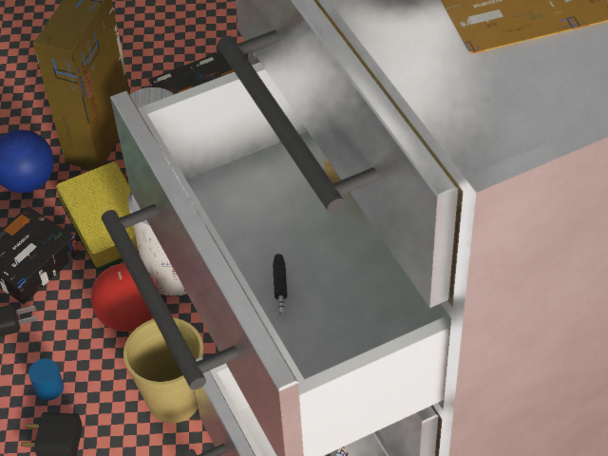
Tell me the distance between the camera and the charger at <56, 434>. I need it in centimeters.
120 cm.
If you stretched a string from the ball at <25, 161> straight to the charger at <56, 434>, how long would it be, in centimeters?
31 cm.
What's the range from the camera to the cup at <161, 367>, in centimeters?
124 cm.
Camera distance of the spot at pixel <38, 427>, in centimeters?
120 cm.
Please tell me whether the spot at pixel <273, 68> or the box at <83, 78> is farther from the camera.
The box at <83, 78>.
